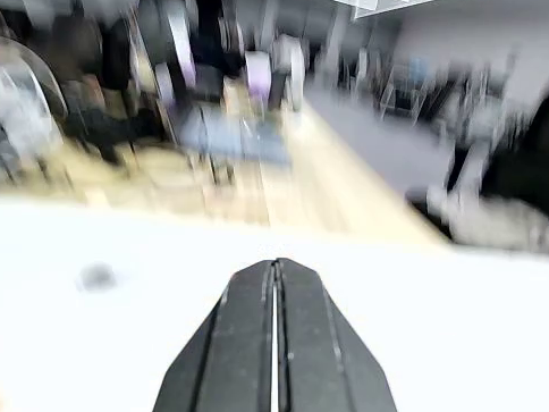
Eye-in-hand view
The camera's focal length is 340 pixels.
Input: Can you tell if the point at (247, 329) is closer to the camera than the point at (121, 193)? Yes or no?
Output: yes
Input: Give me the depth of the point at (25, 356). Report lengths in m. No need to be exact.
Output: 0.22 m
Input: Let me know the depth of the point at (341, 354). Report lengths in m. No need to be exact.
Output: 0.06 m
Input: Which is the more distant of the point at (328, 364) and the point at (535, 236)?
Output: the point at (535, 236)
Input: Say the depth of the point at (343, 363). Report lengths in m. No need to be exact.
Output: 0.06 m
